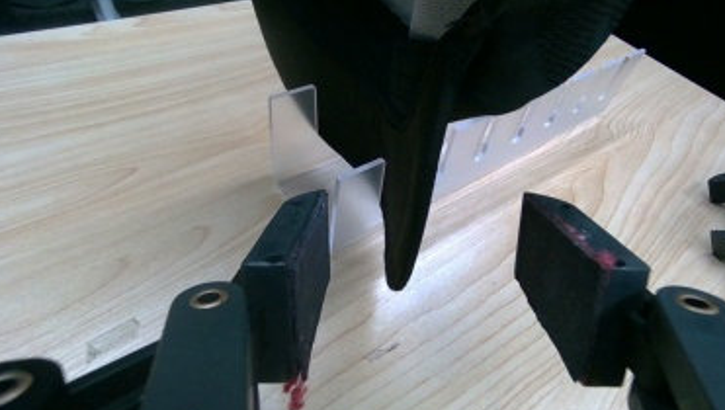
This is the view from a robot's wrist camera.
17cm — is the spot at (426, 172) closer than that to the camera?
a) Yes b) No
a) Yes
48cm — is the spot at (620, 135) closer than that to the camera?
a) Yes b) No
a) Yes
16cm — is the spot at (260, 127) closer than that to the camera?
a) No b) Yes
a) No
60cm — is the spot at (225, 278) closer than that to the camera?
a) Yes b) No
a) Yes
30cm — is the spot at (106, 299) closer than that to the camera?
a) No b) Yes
b) Yes
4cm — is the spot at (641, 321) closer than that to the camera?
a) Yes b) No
b) No
